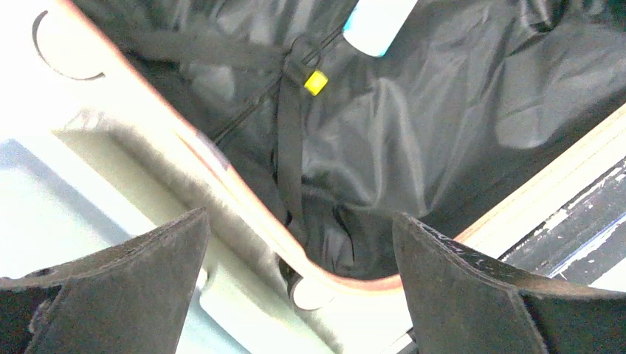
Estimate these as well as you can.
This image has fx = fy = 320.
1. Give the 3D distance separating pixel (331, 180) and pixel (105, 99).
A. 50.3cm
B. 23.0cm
B
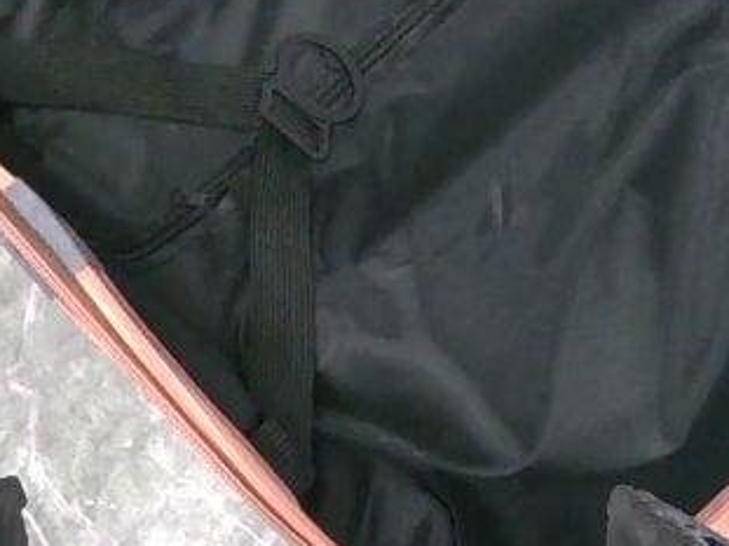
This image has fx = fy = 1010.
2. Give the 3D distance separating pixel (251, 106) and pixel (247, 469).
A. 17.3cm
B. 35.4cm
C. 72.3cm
A
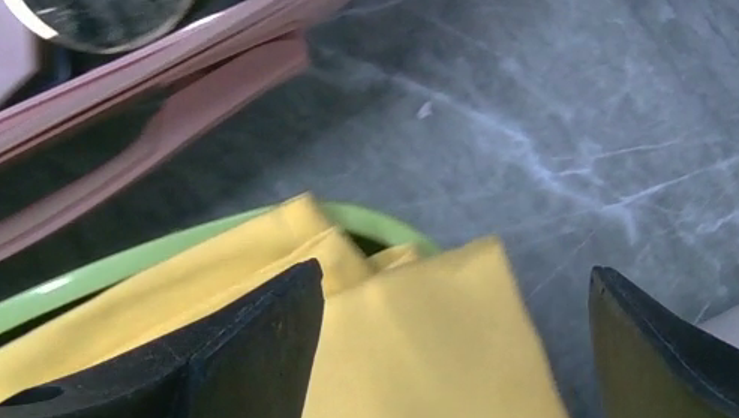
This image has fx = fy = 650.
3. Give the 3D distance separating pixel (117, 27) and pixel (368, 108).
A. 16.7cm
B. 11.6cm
B
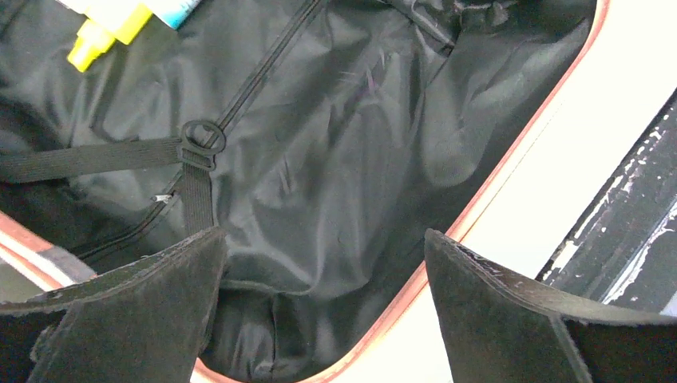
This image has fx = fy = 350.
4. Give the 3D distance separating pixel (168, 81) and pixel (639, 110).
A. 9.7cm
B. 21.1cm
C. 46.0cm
C
